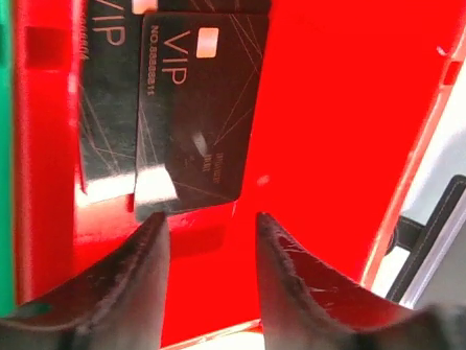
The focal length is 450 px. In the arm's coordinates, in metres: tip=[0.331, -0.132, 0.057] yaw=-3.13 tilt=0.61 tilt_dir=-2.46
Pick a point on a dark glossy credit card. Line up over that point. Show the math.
Dark glossy credit card: at (202, 47)
Going straight down, the gripper lands at: (172, 180)
Offset right in the picture ≈ 0.014 m
Offset up in the picture ≈ 0.050 m
Picture right, in the arm's axes = (cos(yaw), sin(yaw)) = (cos(-3.13), sin(-3.13)) = (-1.000, -0.012)
Picture up, in the arm's axes = (-sin(yaw), cos(yaw)) = (0.012, -1.000)
Move = offset right × picture right + offset up × picture up = 0.014 × (-1.000, -0.012) + 0.050 × (0.012, -1.000) = (-0.013, -0.050) m
New position = tip + move = (0.331, -0.132) + (-0.013, -0.050) = (0.318, -0.182) m
Length of the move = √((-0.013)² + (-0.050)²) = 0.052 m
Lined up before the move (within 0.02 m)? 0.052 ≥ 0.02, so no
